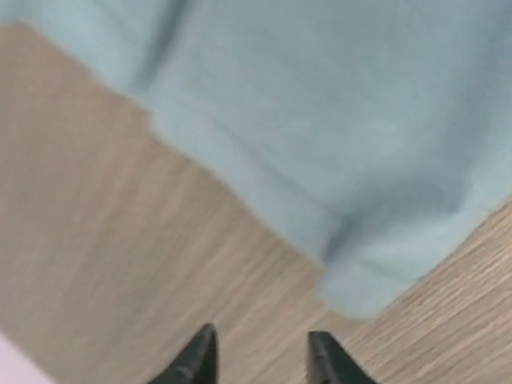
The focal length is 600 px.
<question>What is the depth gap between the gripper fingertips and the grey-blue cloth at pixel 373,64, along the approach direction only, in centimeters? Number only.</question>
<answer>9.4</answer>
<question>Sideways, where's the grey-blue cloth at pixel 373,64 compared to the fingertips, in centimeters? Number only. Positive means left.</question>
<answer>-3.5</answer>
